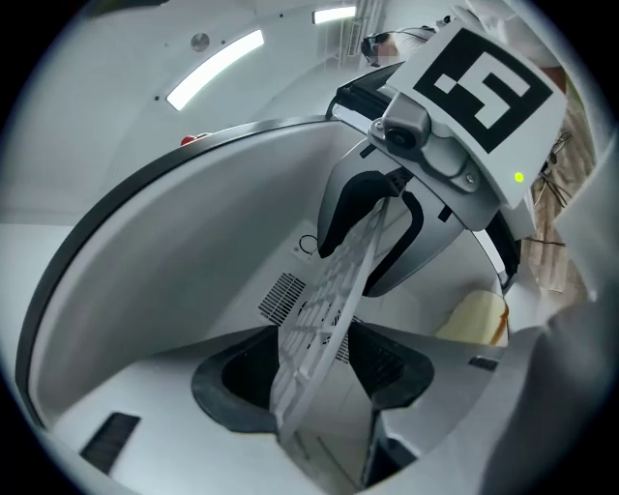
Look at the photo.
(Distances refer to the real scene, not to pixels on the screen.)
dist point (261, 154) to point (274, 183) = 39 mm.
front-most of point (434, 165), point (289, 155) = Point (434, 165).
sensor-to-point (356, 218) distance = 129 mm.
